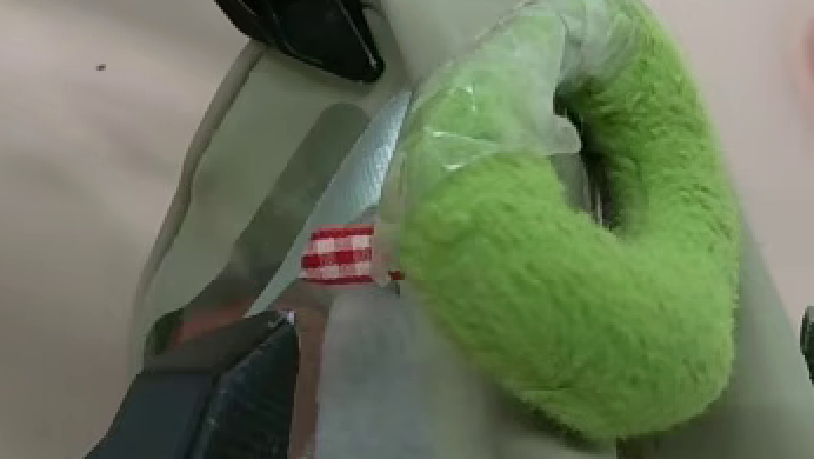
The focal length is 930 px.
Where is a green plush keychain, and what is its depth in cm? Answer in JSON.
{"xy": [598, 323], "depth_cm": 9.8}
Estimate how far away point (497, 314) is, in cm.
9.8
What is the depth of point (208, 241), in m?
0.217
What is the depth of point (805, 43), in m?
0.550
